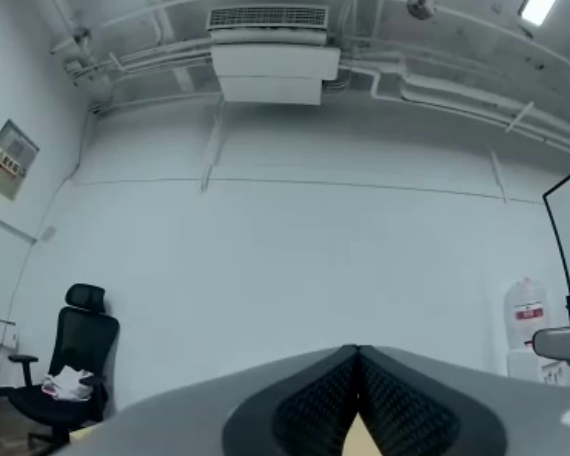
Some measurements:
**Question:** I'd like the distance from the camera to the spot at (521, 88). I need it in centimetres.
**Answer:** about 130.6 cm

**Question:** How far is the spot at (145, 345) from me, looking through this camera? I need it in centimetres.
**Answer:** about 139.0 cm

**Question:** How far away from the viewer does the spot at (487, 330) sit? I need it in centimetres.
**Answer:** about 109.1 cm

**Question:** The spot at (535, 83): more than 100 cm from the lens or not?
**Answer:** yep

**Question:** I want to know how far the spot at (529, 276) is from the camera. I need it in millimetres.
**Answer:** about 1160 mm

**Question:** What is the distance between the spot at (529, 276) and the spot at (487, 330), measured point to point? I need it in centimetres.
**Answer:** about 65.5 cm

